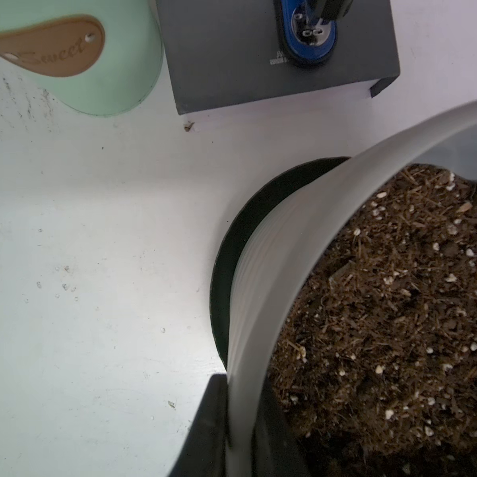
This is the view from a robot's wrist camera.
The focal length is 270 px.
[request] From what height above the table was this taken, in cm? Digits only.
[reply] 24.0
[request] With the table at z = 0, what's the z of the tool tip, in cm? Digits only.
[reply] 14.8
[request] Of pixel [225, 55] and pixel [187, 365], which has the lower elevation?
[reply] pixel [187, 365]
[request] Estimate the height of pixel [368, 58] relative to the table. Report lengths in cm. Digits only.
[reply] 4.1
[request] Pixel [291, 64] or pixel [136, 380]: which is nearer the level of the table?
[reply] pixel [136, 380]
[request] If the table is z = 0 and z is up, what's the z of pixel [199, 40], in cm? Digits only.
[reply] 4.3
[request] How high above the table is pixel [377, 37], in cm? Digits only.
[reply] 4.1
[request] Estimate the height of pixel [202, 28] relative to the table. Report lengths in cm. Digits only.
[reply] 4.2
